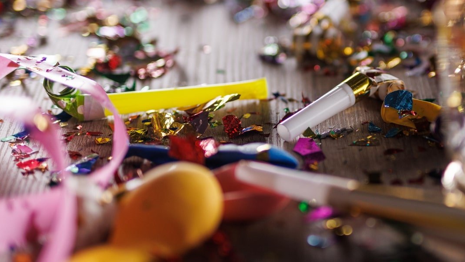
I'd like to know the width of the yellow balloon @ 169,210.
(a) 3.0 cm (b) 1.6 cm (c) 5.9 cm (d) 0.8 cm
(a) 3.0 cm
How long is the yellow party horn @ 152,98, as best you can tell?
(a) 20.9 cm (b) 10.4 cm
(b) 10.4 cm
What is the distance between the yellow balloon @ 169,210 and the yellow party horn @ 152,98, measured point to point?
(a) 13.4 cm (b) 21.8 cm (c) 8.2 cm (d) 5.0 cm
(a) 13.4 cm
